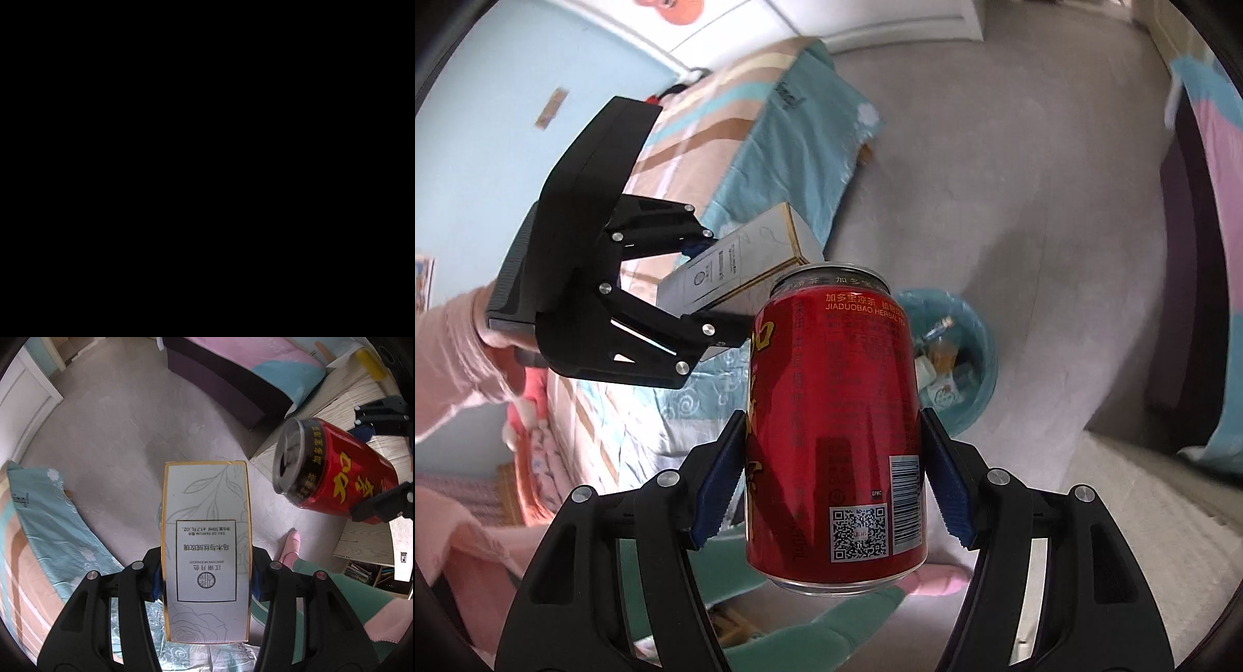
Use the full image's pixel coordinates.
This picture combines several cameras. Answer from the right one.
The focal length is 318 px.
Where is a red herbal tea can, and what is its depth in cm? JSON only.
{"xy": [835, 424], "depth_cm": 8.9}
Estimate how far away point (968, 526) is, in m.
0.066
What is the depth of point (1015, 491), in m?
0.068
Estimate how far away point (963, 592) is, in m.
0.566
